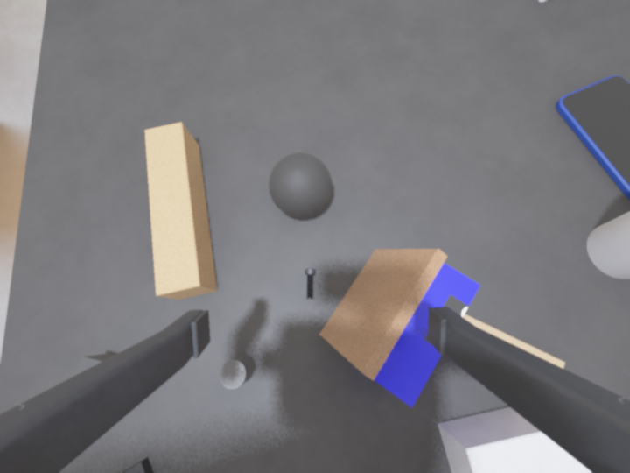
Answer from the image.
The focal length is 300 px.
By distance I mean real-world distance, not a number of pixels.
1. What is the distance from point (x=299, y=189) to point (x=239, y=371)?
148 mm
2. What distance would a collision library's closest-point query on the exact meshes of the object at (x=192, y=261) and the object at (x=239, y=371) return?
61 mm
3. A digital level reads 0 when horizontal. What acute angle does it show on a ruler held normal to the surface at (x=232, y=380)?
90 degrees
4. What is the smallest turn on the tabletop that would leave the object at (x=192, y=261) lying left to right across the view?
78 degrees
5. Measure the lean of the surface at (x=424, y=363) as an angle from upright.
90 degrees
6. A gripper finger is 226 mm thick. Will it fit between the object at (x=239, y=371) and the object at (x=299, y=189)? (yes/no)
No
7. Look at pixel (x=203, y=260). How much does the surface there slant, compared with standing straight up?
0 degrees
